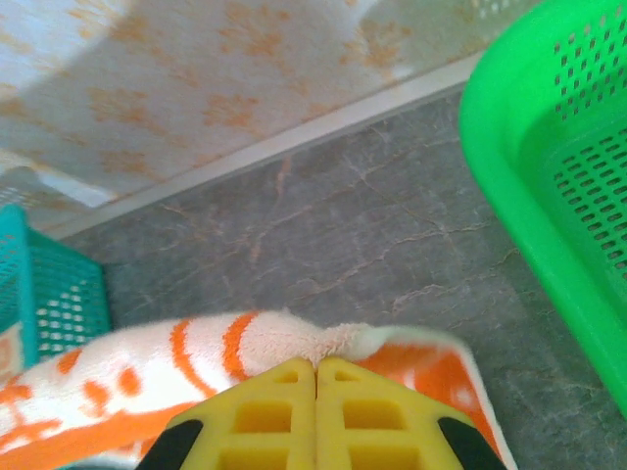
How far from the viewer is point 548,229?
0.166 m

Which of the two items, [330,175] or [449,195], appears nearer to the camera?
[449,195]

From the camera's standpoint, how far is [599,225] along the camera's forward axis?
0.773ft

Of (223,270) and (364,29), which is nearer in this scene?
(364,29)

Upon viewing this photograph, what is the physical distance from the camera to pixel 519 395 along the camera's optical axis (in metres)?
0.236

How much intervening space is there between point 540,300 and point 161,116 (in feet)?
1.112

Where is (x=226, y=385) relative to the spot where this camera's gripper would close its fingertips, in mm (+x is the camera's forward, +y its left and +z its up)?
(13, 26, -8)

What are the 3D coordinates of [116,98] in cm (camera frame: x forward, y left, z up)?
(32.0, 17.0, 11.3)

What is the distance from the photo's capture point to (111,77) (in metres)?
0.299

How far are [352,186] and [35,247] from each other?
29.7cm

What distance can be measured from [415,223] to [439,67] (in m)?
0.138

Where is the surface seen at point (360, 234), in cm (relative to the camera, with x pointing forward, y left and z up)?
(30.9, -3.4, -0.2)

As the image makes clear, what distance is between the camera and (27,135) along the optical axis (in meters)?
0.349

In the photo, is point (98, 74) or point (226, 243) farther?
point (226, 243)

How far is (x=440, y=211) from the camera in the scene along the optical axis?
0.934 feet

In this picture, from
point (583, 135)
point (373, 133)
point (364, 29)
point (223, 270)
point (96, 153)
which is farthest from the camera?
point (96, 153)

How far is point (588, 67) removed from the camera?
0.701 ft

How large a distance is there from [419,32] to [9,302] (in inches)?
21.11

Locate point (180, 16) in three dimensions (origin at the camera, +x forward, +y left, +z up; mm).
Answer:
(257, 92, 146)

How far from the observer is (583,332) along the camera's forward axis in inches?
6.00

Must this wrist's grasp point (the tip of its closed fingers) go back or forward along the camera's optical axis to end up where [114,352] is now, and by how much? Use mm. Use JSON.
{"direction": "forward", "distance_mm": 31}

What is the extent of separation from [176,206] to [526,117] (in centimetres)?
33.5

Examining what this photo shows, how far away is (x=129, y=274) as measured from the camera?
16.49 inches

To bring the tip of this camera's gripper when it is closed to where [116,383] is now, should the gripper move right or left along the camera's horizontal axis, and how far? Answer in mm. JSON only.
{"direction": "left", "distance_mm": 64}

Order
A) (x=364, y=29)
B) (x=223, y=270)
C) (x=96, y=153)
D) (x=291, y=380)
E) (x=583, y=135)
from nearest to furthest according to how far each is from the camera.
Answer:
1. (x=291, y=380)
2. (x=583, y=135)
3. (x=364, y=29)
4. (x=223, y=270)
5. (x=96, y=153)

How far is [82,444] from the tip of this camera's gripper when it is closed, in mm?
103

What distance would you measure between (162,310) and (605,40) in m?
0.403
